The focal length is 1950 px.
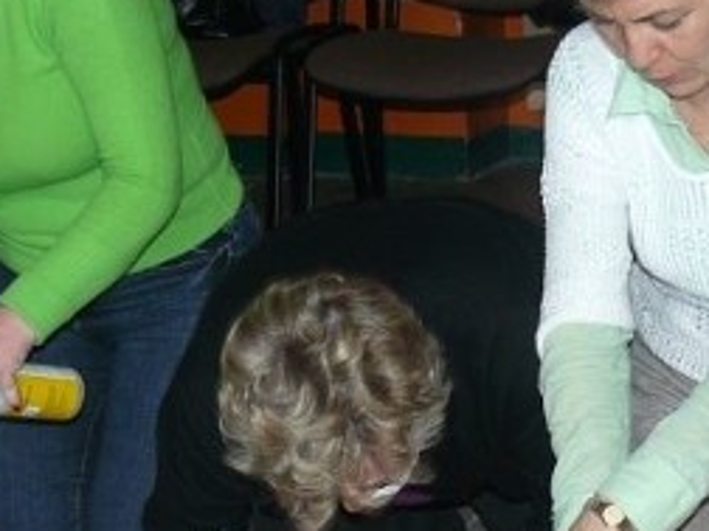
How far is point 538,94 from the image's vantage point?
393 centimetres

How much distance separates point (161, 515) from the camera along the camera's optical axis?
7.48ft

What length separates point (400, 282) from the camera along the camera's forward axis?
214 cm

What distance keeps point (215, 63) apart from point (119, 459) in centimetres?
137

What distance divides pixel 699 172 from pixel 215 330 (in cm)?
61

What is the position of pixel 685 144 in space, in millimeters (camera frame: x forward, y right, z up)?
(1953, 328, 120)

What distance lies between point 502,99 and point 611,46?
1.74 meters

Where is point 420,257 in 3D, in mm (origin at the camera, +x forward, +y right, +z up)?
(2184, 74, 9)

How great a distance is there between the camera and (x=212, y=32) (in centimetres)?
400

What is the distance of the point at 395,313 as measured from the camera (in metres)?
2.01

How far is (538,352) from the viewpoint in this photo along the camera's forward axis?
6.73ft

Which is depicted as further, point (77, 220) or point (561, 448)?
point (77, 220)

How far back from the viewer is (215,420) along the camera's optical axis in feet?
7.11

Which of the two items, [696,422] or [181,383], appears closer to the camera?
[696,422]

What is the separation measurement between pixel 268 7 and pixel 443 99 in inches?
24.9

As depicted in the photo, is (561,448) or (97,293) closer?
(561,448)

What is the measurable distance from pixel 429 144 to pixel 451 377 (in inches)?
112

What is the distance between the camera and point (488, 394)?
213 cm

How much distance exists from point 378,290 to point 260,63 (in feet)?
6.03

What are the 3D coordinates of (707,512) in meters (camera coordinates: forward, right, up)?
(2.20, 0.40, -0.28)

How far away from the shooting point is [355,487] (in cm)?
201
